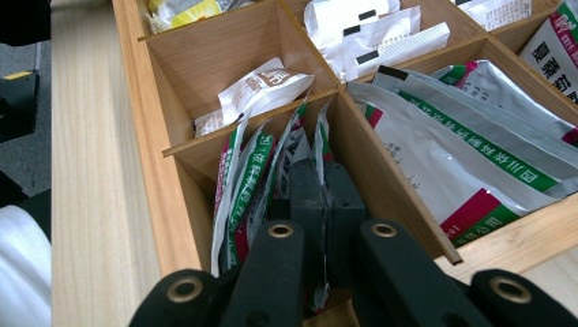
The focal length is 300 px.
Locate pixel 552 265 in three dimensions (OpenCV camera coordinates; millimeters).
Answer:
(133, 51, 148)

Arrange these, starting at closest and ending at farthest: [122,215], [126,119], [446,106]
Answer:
[446,106] < [122,215] < [126,119]

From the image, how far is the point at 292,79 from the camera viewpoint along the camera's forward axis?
0.136m

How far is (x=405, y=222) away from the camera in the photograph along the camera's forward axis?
3.88 inches

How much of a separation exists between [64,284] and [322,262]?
15.6cm

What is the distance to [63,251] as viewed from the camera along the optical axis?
6.62 inches

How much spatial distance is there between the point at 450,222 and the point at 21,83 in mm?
1437

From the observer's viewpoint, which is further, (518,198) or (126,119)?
(126,119)

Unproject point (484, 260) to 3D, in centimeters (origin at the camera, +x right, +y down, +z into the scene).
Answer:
(5.5, 2.7, 8.2)

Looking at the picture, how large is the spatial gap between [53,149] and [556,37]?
0.289 m

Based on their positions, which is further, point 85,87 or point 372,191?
point 85,87

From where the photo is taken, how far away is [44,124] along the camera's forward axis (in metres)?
1.021

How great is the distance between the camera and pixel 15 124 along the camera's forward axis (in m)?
0.980

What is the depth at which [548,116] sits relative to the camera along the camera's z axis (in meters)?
0.102

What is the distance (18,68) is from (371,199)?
1.566 m

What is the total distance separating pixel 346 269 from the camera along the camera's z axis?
8.1 cm

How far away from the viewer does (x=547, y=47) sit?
12.5cm
